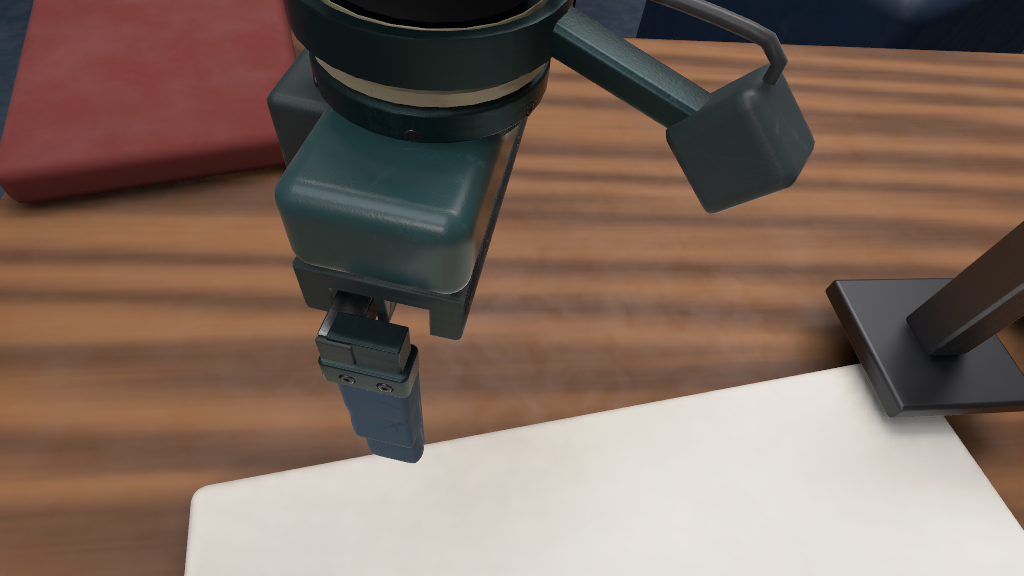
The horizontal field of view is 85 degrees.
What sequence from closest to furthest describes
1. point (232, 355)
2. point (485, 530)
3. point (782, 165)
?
point (782, 165) < point (485, 530) < point (232, 355)

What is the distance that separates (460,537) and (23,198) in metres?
0.402

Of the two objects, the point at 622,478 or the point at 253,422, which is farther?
the point at 253,422

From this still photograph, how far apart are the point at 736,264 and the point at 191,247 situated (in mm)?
419

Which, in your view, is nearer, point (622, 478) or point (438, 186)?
point (438, 186)

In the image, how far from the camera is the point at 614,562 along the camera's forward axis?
0.296 m

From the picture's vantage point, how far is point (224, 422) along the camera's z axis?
1.122 feet

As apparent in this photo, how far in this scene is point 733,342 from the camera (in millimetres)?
411

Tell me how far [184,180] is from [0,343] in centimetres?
16.6

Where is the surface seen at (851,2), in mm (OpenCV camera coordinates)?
(697, -586, 1159)

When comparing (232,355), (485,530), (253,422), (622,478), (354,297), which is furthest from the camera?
(232,355)

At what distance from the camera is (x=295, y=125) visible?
0.162 meters

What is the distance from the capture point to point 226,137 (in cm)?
43.7

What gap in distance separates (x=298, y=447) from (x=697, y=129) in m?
0.301

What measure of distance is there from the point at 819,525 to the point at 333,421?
28.9 cm

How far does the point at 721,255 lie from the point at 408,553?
325mm

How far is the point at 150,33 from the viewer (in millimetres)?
505

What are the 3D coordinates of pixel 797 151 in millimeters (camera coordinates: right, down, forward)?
(63, -30, 125)

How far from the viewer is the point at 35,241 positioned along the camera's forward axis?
1.331ft

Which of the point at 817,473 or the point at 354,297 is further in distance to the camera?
the point at 817,473

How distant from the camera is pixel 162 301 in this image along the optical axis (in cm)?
38.7

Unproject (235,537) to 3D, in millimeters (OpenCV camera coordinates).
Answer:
(-140, 126, 286)

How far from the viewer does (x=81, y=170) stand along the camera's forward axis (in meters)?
0.412
